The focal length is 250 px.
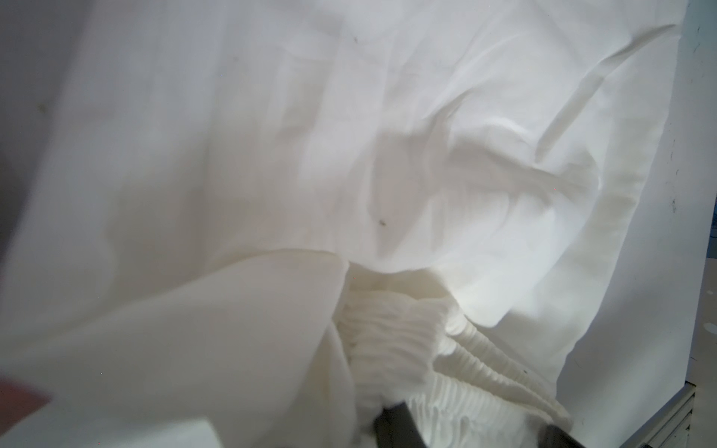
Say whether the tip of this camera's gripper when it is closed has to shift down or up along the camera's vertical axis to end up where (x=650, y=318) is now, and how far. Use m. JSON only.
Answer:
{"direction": "down", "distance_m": 0.062}

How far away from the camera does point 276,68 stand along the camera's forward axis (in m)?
0.084

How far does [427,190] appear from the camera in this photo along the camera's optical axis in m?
0.112

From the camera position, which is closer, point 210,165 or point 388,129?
point 210,165

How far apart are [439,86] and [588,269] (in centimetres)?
19.9

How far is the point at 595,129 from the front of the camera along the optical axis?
0.586ft

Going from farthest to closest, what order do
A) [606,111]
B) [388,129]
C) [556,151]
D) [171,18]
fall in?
1. [606,111]
2. [556,151]
3. [388,129]
4. [171,18]

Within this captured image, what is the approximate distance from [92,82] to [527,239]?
18.5cm

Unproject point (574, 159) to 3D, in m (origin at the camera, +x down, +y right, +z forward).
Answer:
(-0.039, 0.149, 0.170)

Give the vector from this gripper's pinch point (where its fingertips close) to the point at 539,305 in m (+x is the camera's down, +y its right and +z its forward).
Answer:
(0.006, 0.131, 0.083)

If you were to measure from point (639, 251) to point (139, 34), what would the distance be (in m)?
0.418

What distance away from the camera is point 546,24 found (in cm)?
13.6

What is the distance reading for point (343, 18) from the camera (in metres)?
0.090

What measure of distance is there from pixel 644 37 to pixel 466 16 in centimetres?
19.3

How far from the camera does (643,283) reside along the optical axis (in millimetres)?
285

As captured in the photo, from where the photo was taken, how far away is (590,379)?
244mm

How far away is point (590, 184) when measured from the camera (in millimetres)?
180

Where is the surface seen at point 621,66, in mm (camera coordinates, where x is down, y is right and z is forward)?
(-105, 193, 182)

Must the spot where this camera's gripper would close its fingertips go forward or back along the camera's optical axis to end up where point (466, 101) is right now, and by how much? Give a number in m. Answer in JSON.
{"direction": "forward", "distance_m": 0.023}

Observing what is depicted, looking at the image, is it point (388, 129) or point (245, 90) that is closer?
point (245, 90)

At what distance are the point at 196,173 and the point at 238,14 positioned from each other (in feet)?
0.159

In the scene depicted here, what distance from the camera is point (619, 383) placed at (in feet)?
0.928

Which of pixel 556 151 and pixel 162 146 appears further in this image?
pixel 556 151

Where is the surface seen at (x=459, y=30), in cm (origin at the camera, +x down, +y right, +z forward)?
(-7.9, 4.7, 11.2)

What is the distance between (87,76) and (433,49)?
117mm

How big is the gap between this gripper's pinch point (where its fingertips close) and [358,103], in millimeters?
92

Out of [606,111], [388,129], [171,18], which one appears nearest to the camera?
[171,18]
